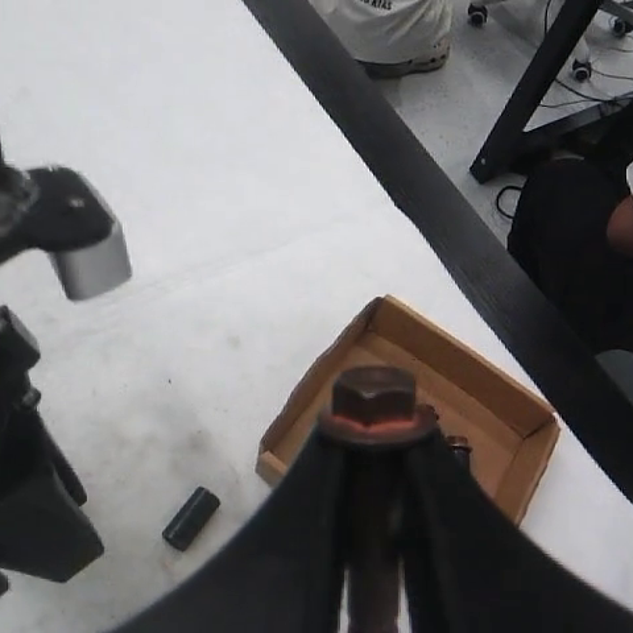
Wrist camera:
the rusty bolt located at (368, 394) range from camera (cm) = 10
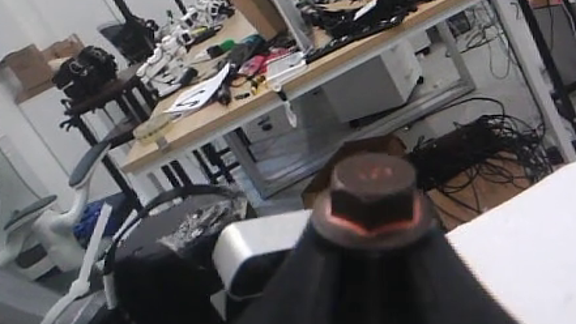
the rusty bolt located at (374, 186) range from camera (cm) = 10
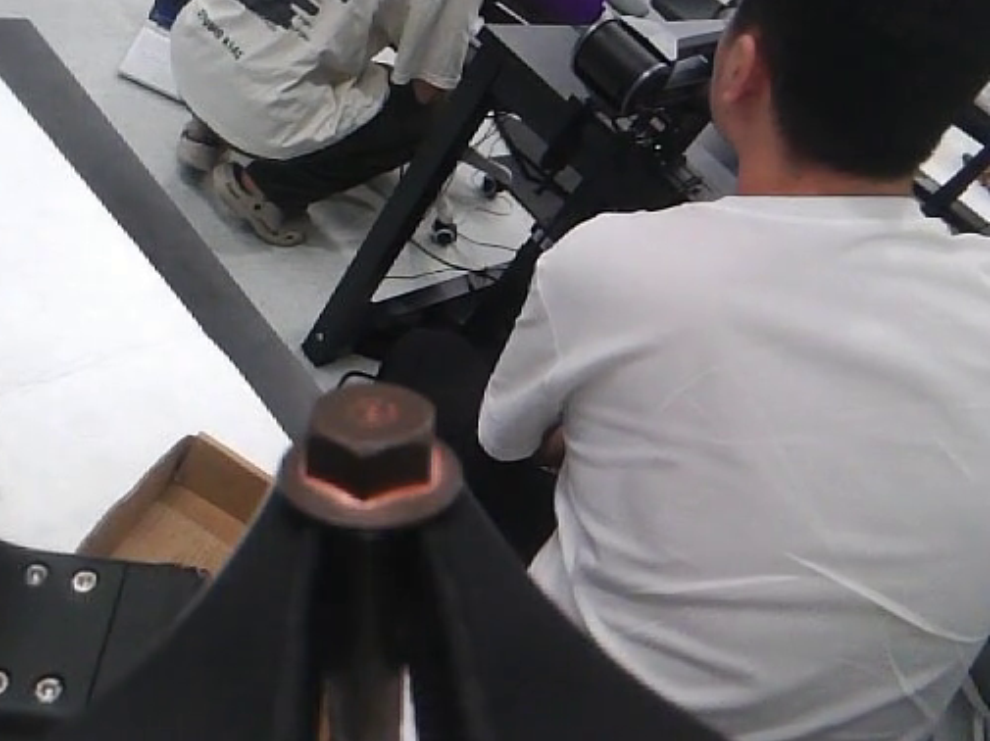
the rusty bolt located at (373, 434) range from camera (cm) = 10
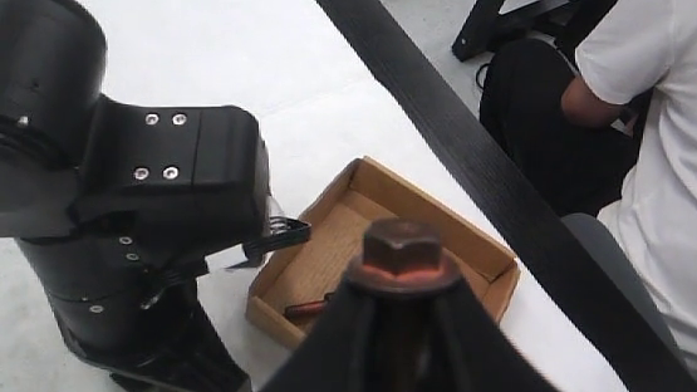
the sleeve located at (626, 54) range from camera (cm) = 69
